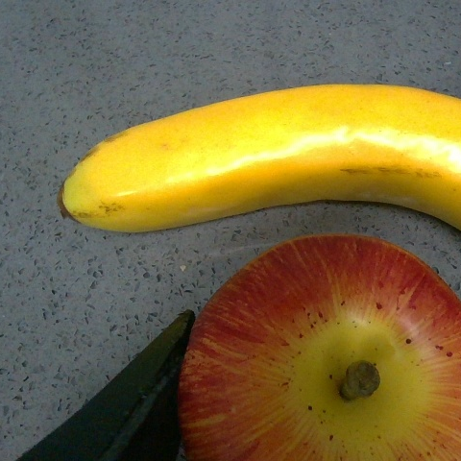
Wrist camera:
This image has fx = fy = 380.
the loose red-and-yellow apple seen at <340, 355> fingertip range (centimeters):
3
